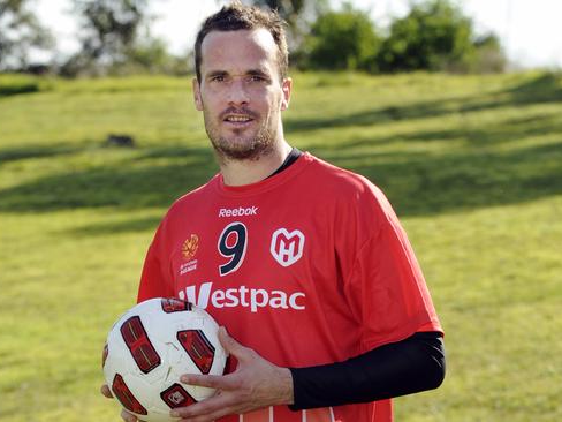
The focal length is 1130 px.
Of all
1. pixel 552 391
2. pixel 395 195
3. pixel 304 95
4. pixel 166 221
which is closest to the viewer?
pixel 166 221

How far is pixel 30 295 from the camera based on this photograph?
677 inches

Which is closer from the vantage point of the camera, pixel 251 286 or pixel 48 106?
pixel 251 286

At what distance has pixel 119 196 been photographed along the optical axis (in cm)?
2664

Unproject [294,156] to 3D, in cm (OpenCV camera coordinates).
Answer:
(5, -20, 415)

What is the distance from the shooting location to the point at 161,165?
3023cm

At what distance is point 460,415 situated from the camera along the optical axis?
10417mm

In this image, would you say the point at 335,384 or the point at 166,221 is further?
the point at 166,221

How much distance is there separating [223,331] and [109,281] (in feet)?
46.9

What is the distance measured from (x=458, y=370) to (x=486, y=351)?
930 millimetres

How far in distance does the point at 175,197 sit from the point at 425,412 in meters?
16.0

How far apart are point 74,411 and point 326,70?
5551 cm

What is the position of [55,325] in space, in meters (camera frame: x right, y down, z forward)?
(-3.02, 1.54, 15.11)

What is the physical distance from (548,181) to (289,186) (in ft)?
73.3

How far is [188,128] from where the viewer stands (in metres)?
38.1

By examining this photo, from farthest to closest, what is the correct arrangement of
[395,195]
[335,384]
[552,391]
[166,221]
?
[395,195] → [552,391] → [166,221] → [335,384]

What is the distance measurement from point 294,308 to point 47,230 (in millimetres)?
19565

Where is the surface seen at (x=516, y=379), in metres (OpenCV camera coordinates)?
(2.41, 1.73, 11.50)

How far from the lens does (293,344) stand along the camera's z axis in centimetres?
393

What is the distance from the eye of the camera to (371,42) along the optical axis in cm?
6573

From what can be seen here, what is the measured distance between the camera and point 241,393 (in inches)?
146

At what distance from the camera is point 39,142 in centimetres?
3637
